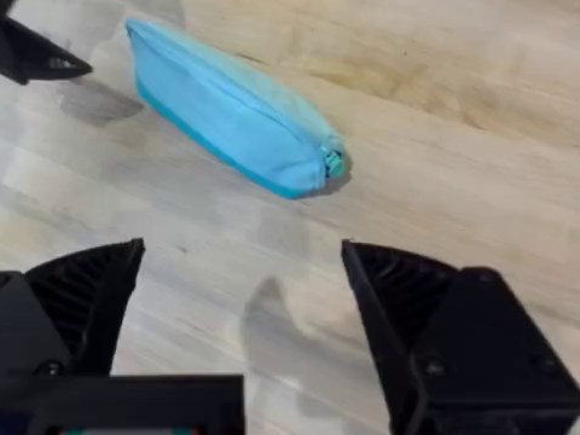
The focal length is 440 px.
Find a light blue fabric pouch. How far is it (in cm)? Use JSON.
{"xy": [242, 115], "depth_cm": 37.0}
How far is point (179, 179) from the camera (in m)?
0.455
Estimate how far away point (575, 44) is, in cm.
40.2
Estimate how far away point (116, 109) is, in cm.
48.5
